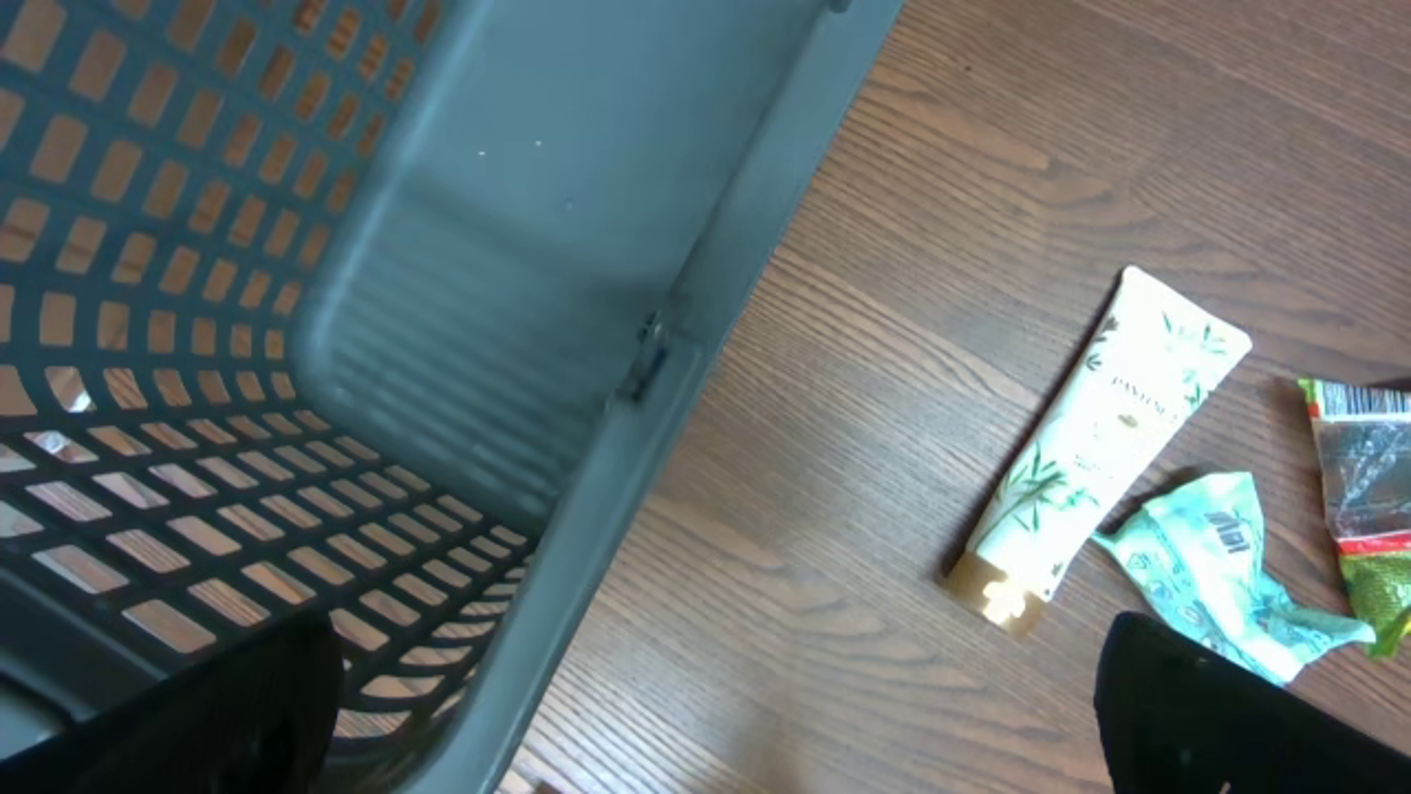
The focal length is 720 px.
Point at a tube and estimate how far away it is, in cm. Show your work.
Location: (1162, 351)
Opposite edges: (995, 623), (1190, 303)
Apparent span = √((1190 - 995)² + (623 - 303)²) = 375 px
Real span ≈ 21.2 cm
Distance from the camera = focal length · real span / apparent span = 720 · 21.2 / 375 = 40.7 cm
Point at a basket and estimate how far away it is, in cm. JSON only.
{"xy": [393, 221], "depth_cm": 46.3}
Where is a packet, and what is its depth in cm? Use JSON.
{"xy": [1187, 548], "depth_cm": 37.5}
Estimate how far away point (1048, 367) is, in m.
0.415
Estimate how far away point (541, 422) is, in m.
0.447
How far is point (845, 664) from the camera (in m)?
0.424
